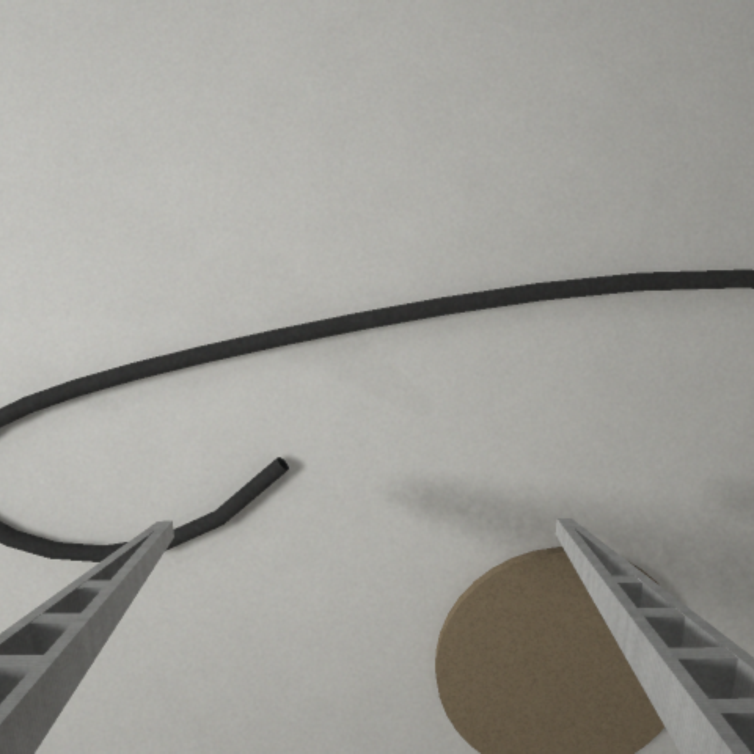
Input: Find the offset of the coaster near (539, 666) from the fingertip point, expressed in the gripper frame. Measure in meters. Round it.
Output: 0.06 m right, then 0.08 m down, then 0.04 m forward.
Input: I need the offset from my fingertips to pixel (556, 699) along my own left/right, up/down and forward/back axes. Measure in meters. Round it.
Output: 0.07 m right, then 0.10 m down, then 0.04 m forward.
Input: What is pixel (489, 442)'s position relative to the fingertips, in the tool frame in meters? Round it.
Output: 0.04 m right, then 0.00 m up, then 0.05 m forward.
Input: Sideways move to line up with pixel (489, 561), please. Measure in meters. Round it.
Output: 0.04 m right.
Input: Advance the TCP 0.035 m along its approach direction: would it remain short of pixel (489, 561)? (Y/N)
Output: Y.
